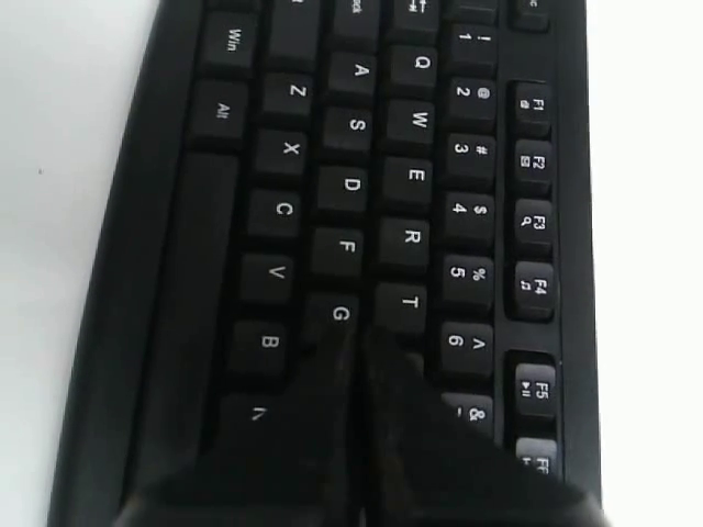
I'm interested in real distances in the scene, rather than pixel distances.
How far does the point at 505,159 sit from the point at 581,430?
79 millimetres

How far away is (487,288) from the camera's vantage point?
0.498 feet

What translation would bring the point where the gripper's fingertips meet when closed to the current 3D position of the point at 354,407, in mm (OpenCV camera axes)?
(-1, -3, -19)

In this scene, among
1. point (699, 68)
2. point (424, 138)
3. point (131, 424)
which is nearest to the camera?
point (131, 424)

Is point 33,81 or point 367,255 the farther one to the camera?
point 33,81

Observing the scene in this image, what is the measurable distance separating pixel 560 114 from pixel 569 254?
0.04 metres

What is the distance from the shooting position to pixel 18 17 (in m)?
0.18

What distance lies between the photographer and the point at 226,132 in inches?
6.23

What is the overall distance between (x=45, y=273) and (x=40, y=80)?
0.209ft

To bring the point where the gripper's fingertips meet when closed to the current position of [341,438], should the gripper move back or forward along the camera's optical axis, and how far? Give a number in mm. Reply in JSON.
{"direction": "back", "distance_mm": 49}

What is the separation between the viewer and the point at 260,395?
0.14m

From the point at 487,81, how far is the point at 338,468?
0.14 m

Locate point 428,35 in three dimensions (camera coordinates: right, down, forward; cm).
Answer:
(2.4, -6.5, 17.1)

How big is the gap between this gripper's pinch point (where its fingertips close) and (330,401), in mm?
40

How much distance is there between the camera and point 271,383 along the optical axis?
0.14 m

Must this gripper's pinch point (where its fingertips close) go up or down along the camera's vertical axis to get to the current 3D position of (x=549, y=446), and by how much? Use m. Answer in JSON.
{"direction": "down", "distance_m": 0.020}

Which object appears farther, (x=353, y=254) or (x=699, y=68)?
(x=699, y=68)

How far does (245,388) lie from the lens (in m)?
0.14

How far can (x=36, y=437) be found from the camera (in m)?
0.15

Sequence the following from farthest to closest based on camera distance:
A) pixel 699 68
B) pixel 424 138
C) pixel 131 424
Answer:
pixel 699 68 > pixel 424 138 > pixel 131 424

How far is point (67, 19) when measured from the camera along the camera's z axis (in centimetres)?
18.1

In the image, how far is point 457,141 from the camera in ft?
0.53

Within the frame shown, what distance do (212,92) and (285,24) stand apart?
0.103ft

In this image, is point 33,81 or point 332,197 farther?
point 33,81

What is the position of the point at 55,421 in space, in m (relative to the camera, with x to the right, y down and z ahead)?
(-0.082, 0.050, 0.152)

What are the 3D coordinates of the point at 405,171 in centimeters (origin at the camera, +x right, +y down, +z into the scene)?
(1.6, -2.0, 15.8)

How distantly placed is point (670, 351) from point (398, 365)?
121 mm
